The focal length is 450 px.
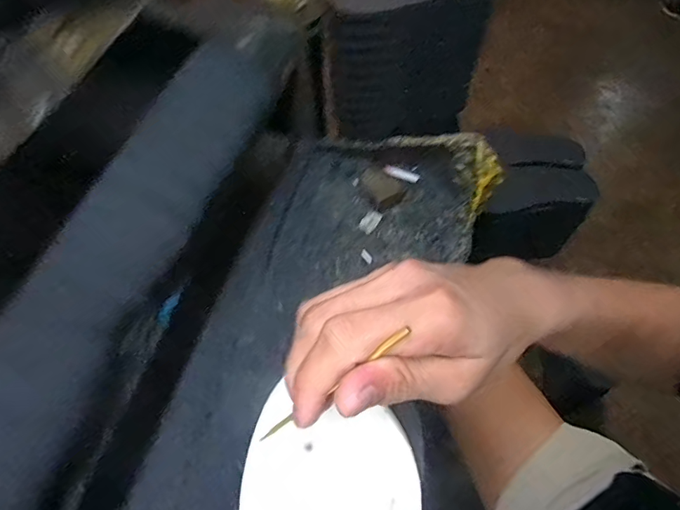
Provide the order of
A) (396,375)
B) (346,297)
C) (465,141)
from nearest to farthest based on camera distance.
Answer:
1. (396,375)
2. (346,297)
3. (465,141)

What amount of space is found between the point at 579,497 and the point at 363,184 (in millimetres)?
476

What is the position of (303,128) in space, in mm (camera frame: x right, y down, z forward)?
(-54, -192, 668)

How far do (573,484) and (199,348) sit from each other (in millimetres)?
462

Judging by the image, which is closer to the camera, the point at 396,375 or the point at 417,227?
the point at 396,375

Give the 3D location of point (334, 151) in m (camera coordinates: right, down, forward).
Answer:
(-0.008, -0.161, 0.683)

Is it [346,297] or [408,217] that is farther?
[408,217]

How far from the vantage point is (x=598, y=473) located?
514mm

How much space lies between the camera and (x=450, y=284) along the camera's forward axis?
0.206 m

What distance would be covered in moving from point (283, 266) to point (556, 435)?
1.324ft

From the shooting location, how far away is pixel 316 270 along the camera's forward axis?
61.5cm

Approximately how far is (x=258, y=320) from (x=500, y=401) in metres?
0.321

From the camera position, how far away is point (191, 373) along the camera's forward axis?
53.7cm

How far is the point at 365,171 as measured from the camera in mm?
687

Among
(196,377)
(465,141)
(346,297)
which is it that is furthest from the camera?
(465,141)

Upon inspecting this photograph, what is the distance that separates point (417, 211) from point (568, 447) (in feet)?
1.152

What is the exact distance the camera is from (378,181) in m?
0.674

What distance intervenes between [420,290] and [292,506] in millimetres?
151

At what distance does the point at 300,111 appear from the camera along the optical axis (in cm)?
65.7

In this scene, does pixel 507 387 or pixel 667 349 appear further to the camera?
pixel 507 387

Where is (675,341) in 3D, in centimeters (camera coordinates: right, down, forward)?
(26.0, 6.7, 33.6)

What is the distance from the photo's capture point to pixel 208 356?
0.550m

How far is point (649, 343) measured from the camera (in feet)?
1.136
